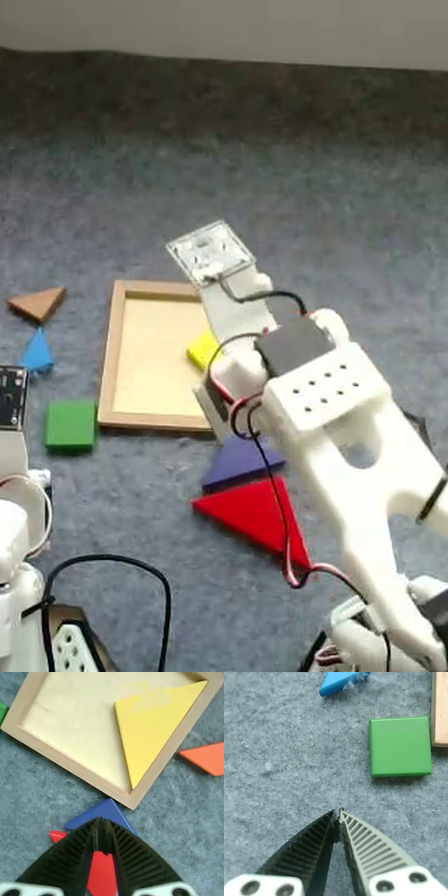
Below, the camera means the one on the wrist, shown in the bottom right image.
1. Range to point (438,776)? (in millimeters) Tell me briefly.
Seen from the camera, point (438,776) lies at a depth of 127 mm.
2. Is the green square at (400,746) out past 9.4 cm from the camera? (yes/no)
Yes.
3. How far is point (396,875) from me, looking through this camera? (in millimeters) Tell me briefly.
The distance from the camera to point (396,875) is 73 mm.
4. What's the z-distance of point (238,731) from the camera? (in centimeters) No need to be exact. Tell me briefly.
From the viewpoint of this photo, point (238,731) is 15 cm away.
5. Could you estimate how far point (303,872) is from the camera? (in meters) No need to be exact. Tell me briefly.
The range from the camera to point (303,872) is 0.08 m.
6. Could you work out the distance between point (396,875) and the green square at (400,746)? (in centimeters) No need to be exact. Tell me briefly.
As the crow flies, point (396,875) to the green square at (400,746) is 7 cm.
